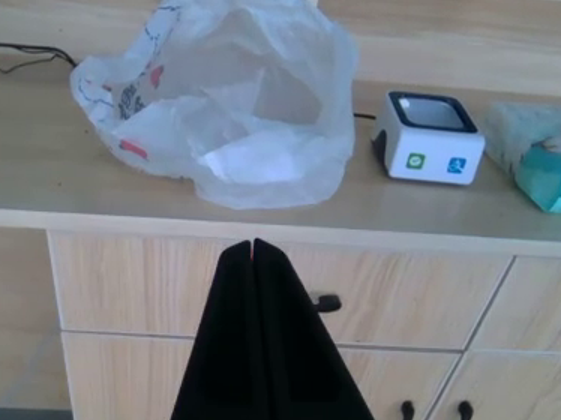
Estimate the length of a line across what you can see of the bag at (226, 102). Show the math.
Physical size ≈ 25.1 cm
Opposite edges: (78, 102), (351, 102)
Size in pixels = 351 - 78 = 273 px
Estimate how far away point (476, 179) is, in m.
0.563
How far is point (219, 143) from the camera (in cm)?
36.7
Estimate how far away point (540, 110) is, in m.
0.600
